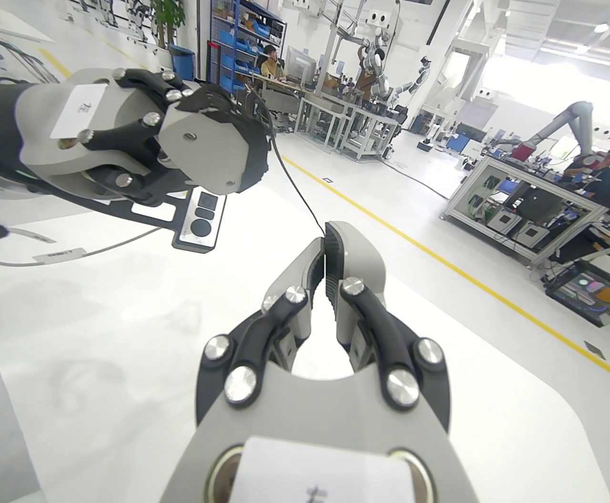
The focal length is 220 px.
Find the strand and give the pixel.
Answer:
[296,188]

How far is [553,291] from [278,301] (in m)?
3.360

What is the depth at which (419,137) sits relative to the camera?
20.809ft

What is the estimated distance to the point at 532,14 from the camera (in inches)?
158.49

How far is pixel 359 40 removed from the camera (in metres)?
3.758

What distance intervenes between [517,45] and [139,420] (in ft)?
24.798

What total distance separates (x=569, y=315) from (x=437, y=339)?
2.820m

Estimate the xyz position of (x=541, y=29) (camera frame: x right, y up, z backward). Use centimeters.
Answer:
(433.2, 409.0, -417.4)

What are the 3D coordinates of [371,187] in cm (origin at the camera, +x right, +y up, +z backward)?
(72.2, 71.1, -319.7)

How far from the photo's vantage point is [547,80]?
4197 mm

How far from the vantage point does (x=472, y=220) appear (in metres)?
2.927

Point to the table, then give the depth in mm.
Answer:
(119, 295), 339 mm

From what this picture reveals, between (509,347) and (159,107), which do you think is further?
(509,347)

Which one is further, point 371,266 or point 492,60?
point 492,60

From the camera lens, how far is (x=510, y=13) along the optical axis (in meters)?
4.314

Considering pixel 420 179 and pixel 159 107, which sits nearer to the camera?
pixel 159 107

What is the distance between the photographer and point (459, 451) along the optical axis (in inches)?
12.73

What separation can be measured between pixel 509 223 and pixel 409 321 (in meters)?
3.159

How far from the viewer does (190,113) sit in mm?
97
